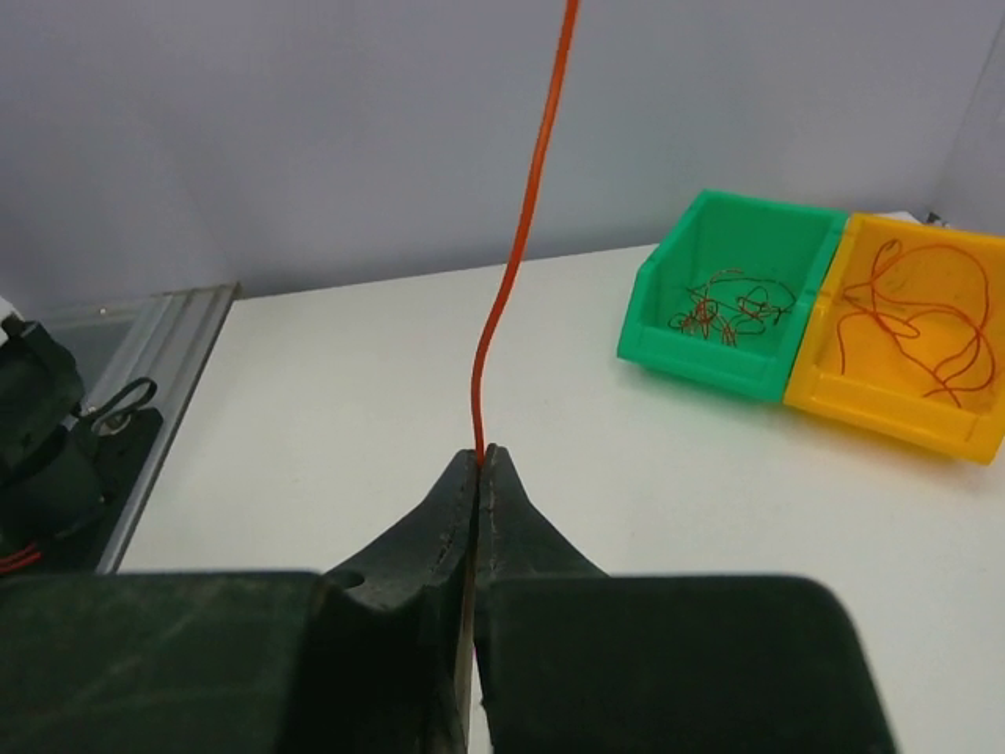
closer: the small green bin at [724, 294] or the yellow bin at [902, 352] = The yellow bin
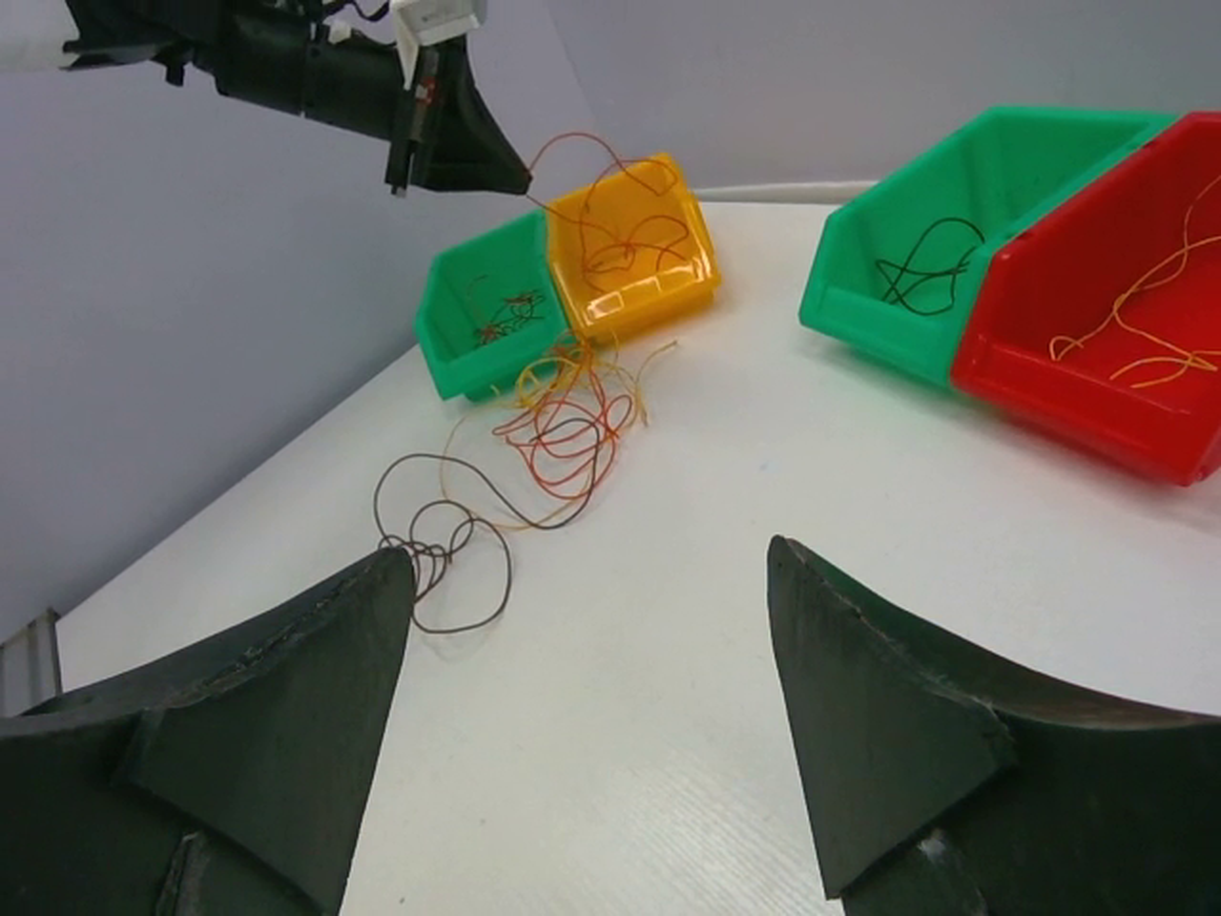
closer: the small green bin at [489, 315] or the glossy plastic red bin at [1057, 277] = The glossy plastic red bin
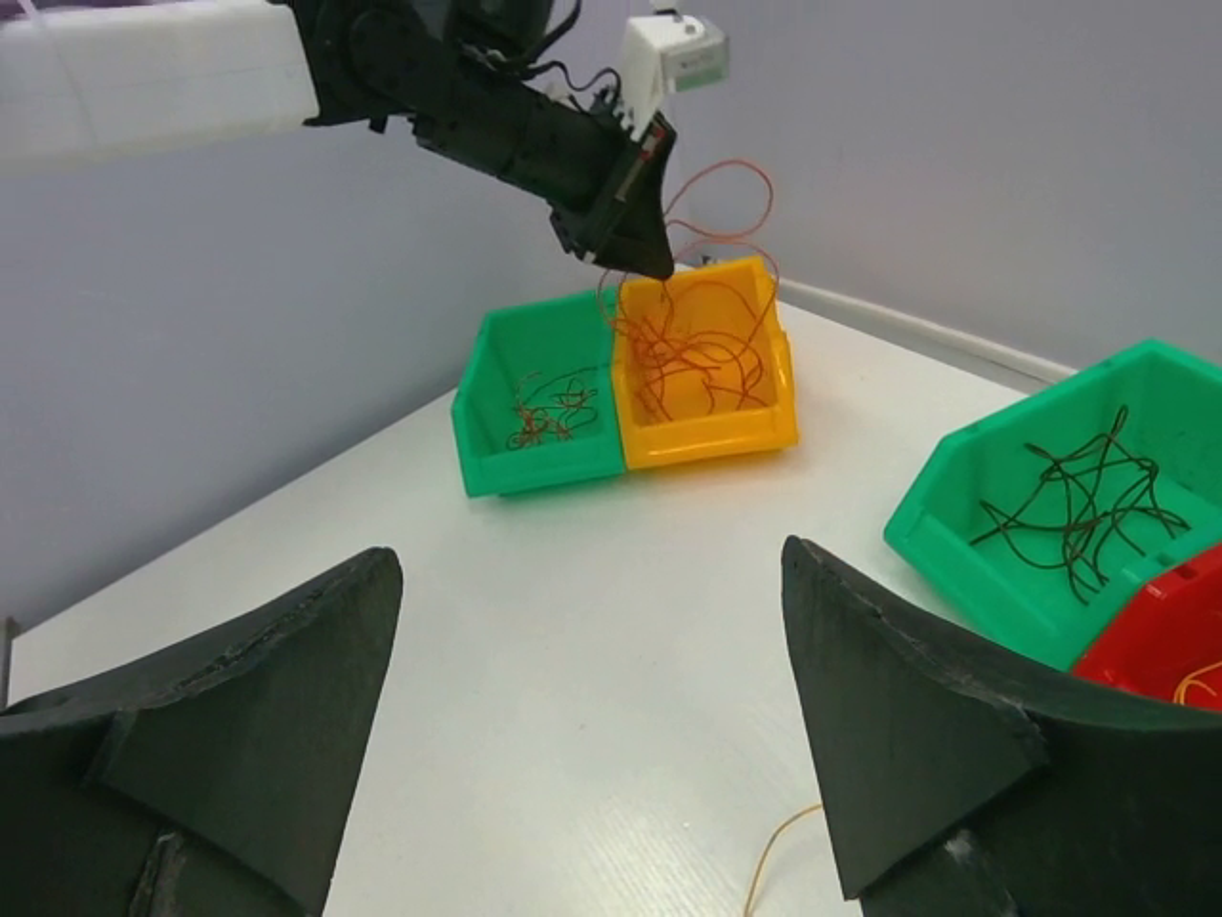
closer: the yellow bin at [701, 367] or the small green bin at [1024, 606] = The small green bin
